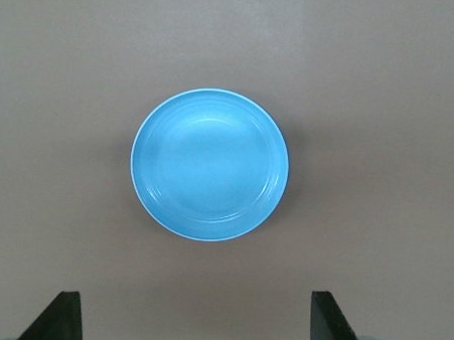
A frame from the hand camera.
Wrist camera view: which way, up or down, to aim the gripper at the blue plate near x=208, y=153? -> up
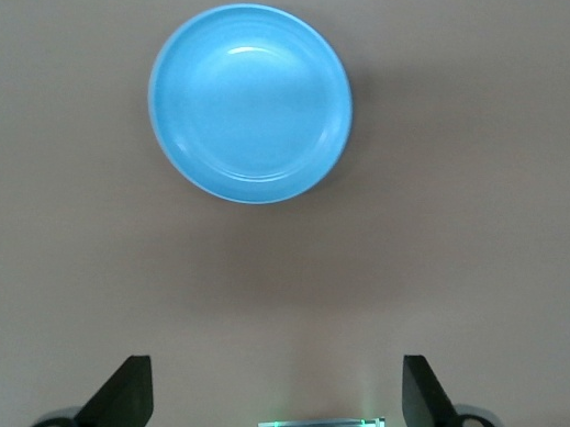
Wrist camera view: which way, up or down, to aim the gripper at the blue plate near x=249, y=93? -> up
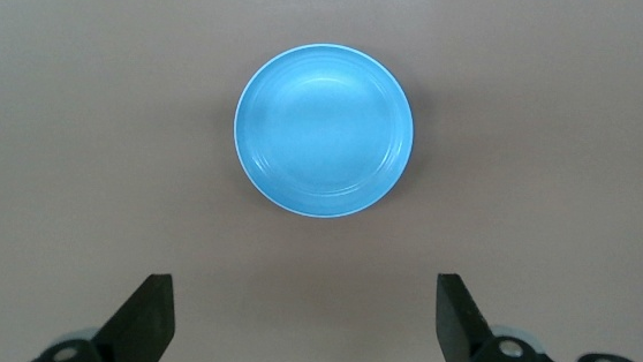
Wrist camera view: which way, up or down, to aim the gripper at the blue plate near x=324, y=121? -> up
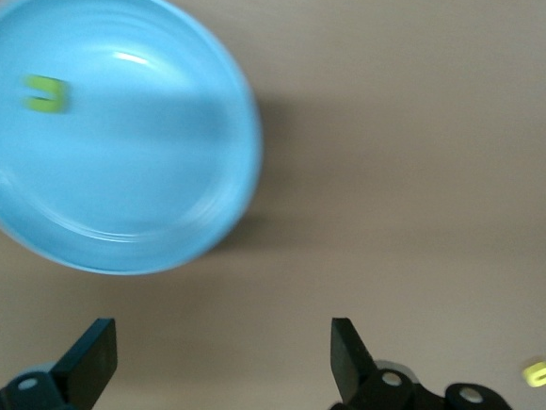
Wrist camera view: which way, up or down, to aim the gripper at the blue plate near x=104, y=129? -> up
